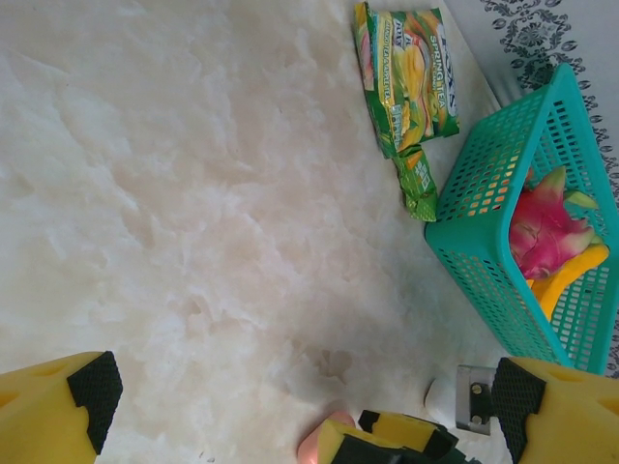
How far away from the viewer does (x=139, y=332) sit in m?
0.237

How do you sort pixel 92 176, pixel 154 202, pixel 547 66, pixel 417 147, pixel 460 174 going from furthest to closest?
pixel 547 66 > pixel 460 174 > pixel 417 147 > pixel 154 202 > pixel 92 176

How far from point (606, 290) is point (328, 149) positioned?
0.492 meters

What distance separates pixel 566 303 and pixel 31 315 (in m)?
0.645

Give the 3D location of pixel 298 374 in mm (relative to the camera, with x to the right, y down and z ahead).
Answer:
(-4, 116, 315)

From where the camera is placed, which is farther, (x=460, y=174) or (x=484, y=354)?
(x=484, y=354)

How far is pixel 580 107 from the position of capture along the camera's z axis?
43.6cm

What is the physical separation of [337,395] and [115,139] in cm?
27.3

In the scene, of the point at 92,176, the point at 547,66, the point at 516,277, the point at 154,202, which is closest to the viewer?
the point at 92,176

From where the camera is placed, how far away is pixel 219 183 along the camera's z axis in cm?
27.1

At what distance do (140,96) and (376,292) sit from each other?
26.5 cm

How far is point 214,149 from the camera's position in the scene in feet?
0.880

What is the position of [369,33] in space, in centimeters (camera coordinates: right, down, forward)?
(6.0, -18.0, 33.6)

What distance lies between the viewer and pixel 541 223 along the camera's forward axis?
1.370 feet

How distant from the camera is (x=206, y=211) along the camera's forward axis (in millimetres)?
265

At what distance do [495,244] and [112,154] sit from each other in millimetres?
305

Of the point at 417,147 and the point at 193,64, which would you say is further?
the point at 417,147

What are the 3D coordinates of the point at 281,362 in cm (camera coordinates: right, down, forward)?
(-1.7, 10.2, 30.5)

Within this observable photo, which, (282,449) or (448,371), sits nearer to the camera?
(282,449)

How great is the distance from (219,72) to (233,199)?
0.091 m

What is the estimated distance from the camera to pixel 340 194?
34.5 cm

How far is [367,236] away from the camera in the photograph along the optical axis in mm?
365

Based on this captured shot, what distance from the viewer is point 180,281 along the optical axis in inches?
9.98
